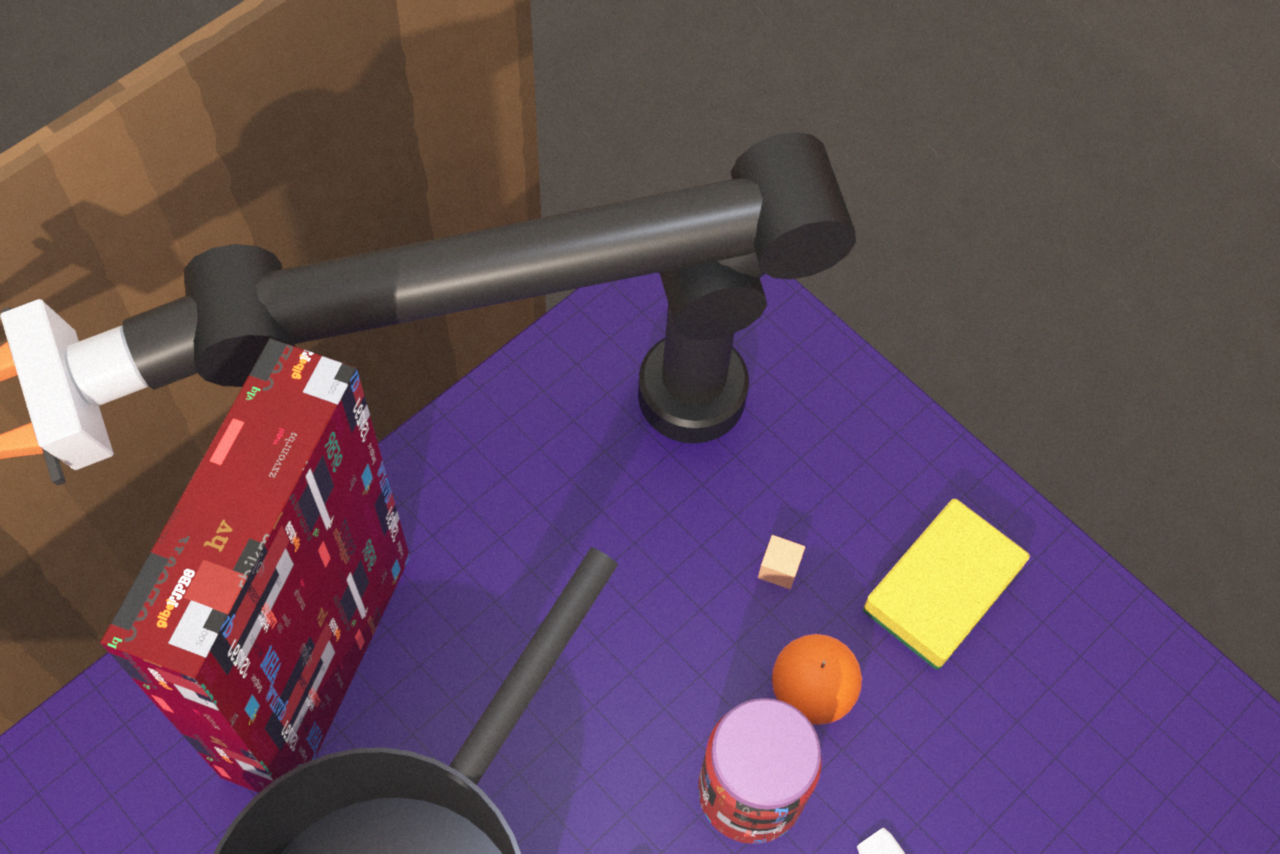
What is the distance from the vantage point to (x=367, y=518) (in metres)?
1.00

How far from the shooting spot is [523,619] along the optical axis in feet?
3.68

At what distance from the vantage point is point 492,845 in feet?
3.43

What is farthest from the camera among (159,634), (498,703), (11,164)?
(11,164)

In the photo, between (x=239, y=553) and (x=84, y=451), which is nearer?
(x=239, y=553)

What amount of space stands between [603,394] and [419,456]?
15.3 centimetres

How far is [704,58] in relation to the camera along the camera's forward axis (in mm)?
2266

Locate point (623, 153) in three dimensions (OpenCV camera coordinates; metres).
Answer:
(-0.024, -0.393, 2.183)

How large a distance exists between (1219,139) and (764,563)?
1438 millimetres

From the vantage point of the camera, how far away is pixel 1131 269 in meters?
2.12

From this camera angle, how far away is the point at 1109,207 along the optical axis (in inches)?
85.24

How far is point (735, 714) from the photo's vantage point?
3.221 feet

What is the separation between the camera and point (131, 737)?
1.07m

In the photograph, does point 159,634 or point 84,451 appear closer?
point 159,634

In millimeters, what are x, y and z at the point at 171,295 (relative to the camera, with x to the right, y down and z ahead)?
(-387, -109, 1255)

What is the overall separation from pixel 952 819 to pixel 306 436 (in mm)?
531

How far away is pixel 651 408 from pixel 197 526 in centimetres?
42.6
